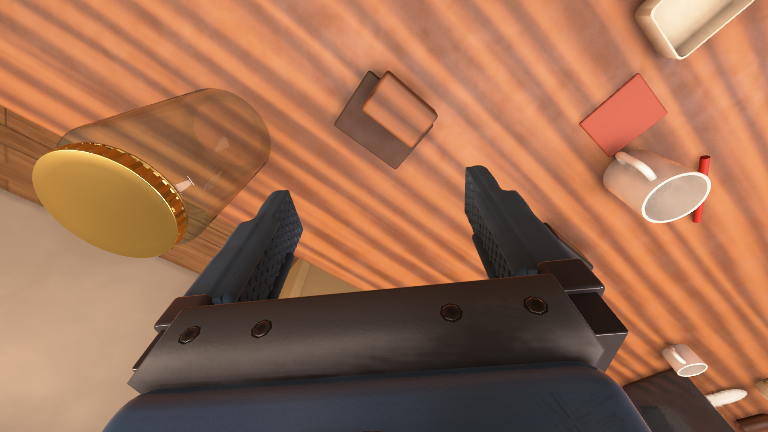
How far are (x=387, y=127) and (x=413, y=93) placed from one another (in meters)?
0.056

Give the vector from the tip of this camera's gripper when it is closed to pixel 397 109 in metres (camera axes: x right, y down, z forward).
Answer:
(0.021, -0.137, 0.220)

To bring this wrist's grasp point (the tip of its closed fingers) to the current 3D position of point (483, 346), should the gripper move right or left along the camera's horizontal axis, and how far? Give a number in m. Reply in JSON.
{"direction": "right", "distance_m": 0.022}

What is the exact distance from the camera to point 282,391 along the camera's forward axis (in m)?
0.050

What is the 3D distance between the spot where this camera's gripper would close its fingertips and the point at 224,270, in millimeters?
83

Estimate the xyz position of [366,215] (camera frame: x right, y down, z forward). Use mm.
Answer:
(-36, -1, 559)

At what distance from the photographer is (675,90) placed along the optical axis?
0.418 meters

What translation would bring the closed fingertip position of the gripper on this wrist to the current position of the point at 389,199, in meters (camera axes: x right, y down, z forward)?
(0.014, -0.024, 0.383)

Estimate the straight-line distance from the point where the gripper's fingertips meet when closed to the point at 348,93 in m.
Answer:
0.336

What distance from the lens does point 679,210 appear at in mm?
432

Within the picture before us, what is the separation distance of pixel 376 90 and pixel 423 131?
85mm

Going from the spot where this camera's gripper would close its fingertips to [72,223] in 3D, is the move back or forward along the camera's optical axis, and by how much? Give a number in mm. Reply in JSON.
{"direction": "forward", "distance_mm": 128}

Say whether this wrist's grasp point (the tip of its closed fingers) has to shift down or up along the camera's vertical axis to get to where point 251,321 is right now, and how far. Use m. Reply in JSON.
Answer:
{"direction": "down", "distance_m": 0.034}

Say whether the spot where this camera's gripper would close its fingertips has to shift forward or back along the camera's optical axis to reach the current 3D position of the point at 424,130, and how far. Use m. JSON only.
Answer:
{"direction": "forward", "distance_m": 0.236}

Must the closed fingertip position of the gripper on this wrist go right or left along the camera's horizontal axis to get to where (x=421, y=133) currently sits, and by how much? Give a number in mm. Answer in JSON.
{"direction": "right", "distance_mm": 57}

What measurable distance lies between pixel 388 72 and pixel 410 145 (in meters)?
0.101

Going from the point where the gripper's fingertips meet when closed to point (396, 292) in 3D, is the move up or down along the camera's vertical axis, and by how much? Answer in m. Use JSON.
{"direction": "down", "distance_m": 0.027}

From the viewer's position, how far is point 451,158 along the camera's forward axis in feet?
1.596

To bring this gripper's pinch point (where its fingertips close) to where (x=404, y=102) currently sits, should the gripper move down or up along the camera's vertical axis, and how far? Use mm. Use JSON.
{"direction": "up", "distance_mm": 144}

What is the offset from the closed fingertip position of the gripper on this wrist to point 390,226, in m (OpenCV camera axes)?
(0.017, 0.031, 0.420)
